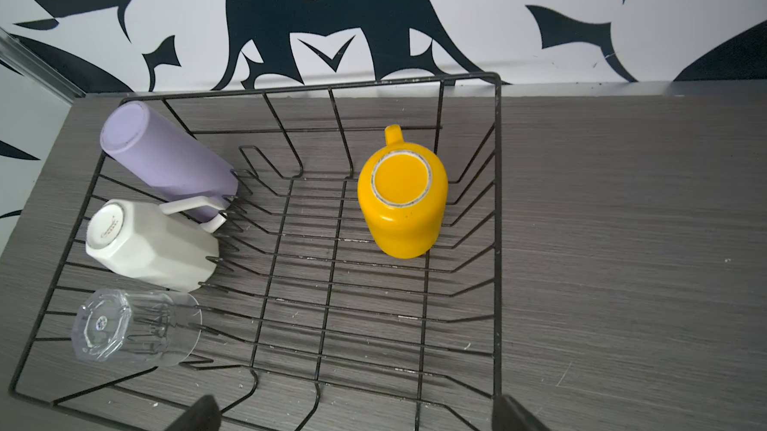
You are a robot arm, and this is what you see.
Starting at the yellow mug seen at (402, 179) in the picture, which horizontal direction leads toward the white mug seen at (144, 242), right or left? Left.
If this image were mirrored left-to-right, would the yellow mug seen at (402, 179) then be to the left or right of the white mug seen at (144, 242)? Left.
